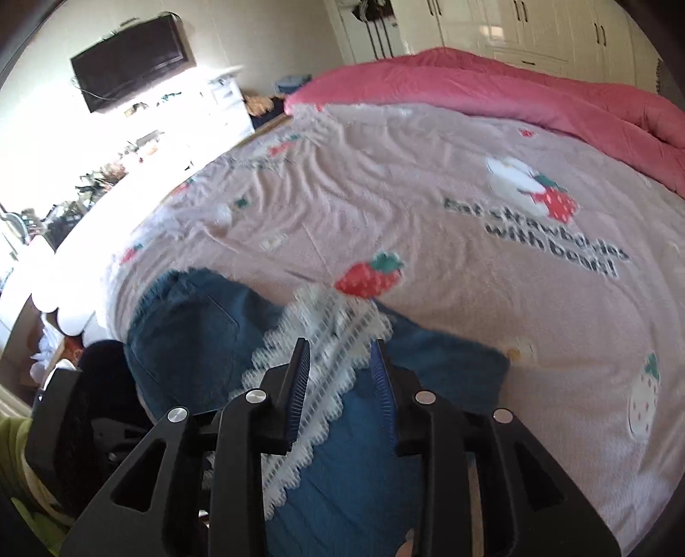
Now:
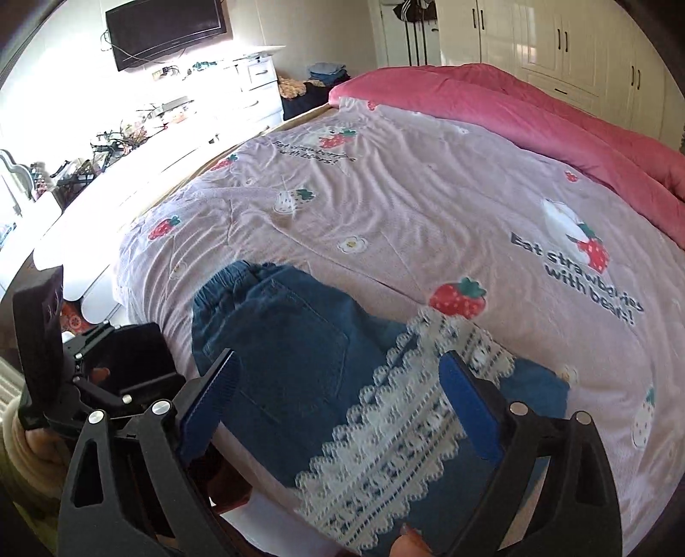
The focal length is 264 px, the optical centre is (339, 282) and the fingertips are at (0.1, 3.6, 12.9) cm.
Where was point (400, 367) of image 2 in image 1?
[276, 348]
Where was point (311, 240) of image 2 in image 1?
[240, 243]
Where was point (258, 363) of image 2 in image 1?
[168, 355]
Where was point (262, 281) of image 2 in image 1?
[176, 284]
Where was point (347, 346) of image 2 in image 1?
[236, 334]
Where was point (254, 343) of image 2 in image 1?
[165, 338]
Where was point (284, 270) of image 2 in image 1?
[196, 271]
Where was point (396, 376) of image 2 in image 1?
[271, 358]
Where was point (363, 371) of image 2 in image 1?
[247, 356]
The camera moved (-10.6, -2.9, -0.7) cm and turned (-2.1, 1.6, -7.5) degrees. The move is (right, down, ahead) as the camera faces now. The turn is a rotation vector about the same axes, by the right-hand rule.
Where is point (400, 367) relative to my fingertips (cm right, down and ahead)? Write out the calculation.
In image 1: (276, 348)
Lens distortion: small
With the camera's turn undone = (276, 348) rotated by (2.1, -1.6, 7.5) degrees = (261, 329)
Shift in x = 261 - 400 = -139 px
Pixels from centre = 261 - 339 = -78 px
Depth = (focal length * move right - pixels from centre * move ahead) / shift = (264 * (-10.6) - (-78) * (-0.7)) / (-139) = (-2798.4 - 54.6) / (-139) = -2853 / (-139) = 20.5 cm
Right of the camera ≈ 5.0 cm
Down from the camera ≈ 7.0 cm
Offset = (right, down, depth) - fingertips = (5.0, 7.0, 20.5) - (0.1, 3.6, 12.9) = (4.9, 3.4, 7.6) cm
Between the fingers? no
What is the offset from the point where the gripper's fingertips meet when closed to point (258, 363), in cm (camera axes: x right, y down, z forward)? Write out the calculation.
In image 1: (168, 355)
Lens distortion: too large to triangulate
Depth ≈ 20.7 cm
Right of the camera ≈ -6.8 cm
Down from the camera ≈ 6.8 cm
Offset = (right, down, depth) - fingertips = (-6.8, 6.8, 20.7) - (0.1, 3.6, 12.9) = (-6.9, 3.2, 7.8) cm
Between the fingers? no
